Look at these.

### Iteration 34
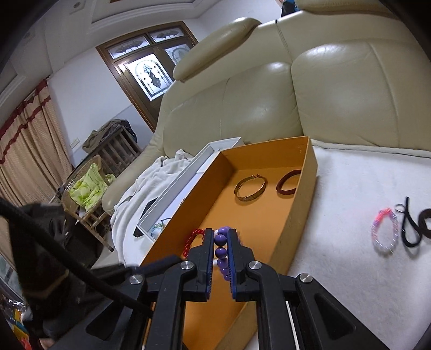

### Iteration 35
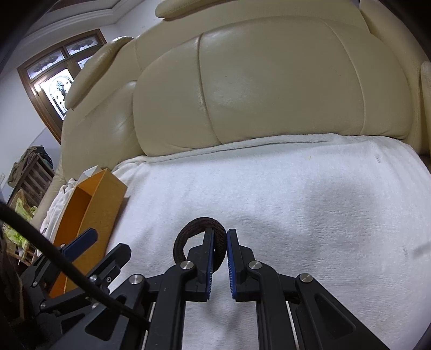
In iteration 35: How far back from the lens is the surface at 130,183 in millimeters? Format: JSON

{"answer_mm": 331}

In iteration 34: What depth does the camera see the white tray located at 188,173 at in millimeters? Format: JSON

{"answer_mm": 479}

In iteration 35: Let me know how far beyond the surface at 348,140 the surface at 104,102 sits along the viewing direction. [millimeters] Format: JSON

{"answer_mm": 238}

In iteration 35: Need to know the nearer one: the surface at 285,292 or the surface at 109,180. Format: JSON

{"answer": "surface at 285,292"}

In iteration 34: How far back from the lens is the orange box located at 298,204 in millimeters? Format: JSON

{"answer_mm": 172}

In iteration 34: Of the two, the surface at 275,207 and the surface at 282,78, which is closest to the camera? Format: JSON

{"answer": "surface at 275,207"}

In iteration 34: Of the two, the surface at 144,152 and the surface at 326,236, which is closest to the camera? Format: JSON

{"answer": "surface at 326,236"}

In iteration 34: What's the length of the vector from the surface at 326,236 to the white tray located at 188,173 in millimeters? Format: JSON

{"answer_mm": 396}

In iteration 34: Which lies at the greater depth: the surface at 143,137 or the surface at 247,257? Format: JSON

{"answer": "surface at 143,137"}

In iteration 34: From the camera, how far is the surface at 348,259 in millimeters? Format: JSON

{"answer_mm": 129}

